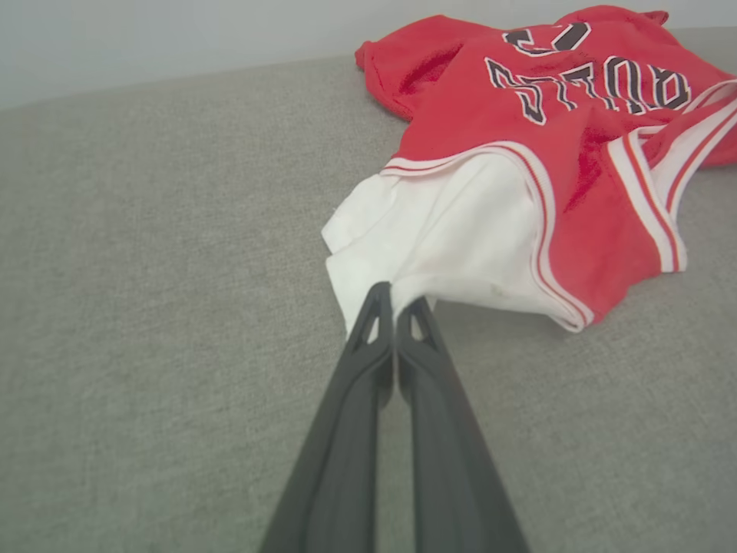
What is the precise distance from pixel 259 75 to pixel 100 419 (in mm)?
275

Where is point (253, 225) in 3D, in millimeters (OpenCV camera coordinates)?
(-62, -28, 214)

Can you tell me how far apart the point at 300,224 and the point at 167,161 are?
10.8cm

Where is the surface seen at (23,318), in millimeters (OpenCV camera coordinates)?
(-164, 20, 193)

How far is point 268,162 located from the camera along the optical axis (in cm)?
24.5

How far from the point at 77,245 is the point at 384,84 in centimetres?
21.7

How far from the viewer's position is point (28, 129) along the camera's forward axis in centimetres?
29.2

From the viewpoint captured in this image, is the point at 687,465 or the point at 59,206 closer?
the point at 687,465

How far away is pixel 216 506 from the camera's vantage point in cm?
14.5

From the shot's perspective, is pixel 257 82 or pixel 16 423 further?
pixel 257 82

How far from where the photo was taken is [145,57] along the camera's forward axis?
0.45 m

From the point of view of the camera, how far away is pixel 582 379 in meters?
0.16

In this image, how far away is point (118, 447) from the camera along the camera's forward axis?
0.518ft

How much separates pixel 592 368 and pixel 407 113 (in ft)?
0.65

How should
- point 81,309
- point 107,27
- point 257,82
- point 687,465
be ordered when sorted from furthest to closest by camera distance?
point 107,27 → point 257,82 → point 81,309 → point 687,465

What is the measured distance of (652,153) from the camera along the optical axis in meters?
0.21

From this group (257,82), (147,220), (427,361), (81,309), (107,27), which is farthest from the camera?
(107,27)

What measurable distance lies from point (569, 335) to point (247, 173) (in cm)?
20.5

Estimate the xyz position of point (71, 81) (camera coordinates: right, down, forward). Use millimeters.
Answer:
(-343, -226, 453)

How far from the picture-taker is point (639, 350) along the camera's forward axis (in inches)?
6.45

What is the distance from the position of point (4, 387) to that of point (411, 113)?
26.0 cm

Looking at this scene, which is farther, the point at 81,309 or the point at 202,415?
the point at 81,309

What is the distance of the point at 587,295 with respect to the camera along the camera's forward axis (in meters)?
0.17
